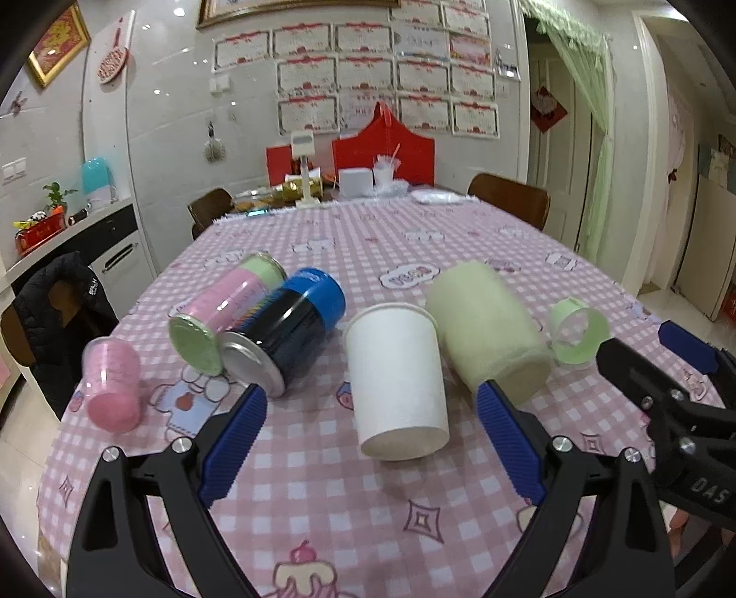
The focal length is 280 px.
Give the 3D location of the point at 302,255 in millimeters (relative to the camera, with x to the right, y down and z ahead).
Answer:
(-113, -89, 463)

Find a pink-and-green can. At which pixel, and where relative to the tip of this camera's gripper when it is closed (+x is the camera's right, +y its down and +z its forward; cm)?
[221, 318], offset (-12.4, -2.6, 8.4)

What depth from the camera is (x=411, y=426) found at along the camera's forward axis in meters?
0.135

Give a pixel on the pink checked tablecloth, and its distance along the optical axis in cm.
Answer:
(322, 497), 14.3 cm

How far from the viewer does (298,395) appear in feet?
0.705

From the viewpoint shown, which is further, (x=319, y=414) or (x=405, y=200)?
(x=405, y=200)

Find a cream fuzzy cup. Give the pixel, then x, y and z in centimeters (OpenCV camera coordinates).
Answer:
[490,329], at (7.9, 1.4, 17.5)

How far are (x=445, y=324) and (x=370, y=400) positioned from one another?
0.297 feet

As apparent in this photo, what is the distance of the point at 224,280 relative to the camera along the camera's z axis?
24.8 centimetres

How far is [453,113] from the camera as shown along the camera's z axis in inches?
43.30

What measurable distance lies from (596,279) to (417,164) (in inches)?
34.48

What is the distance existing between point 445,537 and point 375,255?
1.287 feet

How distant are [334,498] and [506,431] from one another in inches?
4.55

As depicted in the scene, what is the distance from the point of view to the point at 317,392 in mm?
217

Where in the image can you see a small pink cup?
(113, 387)

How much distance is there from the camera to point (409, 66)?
947 millimetres

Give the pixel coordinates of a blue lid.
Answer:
(320,294)

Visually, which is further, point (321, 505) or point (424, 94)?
point (424, 94)

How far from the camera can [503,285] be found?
210 millimetres

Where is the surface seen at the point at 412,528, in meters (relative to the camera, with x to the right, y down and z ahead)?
(0.024, 0.126, 0.125)

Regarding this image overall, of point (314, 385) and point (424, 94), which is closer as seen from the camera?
point (314, 385)

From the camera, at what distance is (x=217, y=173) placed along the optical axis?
42.24 inches

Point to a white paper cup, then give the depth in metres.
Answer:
(398, 382), 0.154 metres
